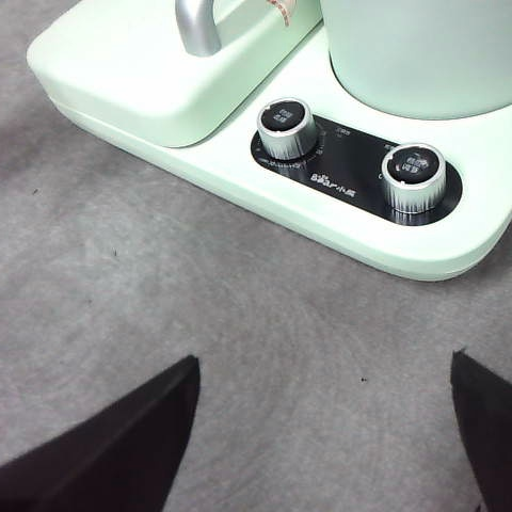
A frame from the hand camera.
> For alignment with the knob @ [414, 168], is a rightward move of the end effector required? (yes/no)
yes
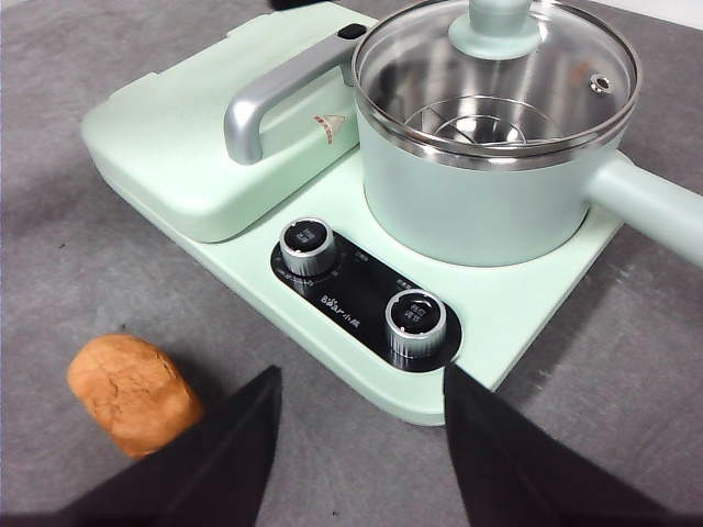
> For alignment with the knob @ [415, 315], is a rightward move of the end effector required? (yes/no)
yes
